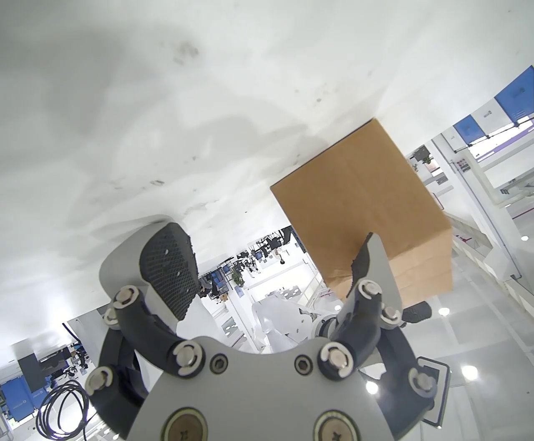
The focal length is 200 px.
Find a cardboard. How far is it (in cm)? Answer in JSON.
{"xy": [360, 187], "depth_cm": 12.5}
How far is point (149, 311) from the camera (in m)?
0.07
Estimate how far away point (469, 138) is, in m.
4.26
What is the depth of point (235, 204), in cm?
13.3
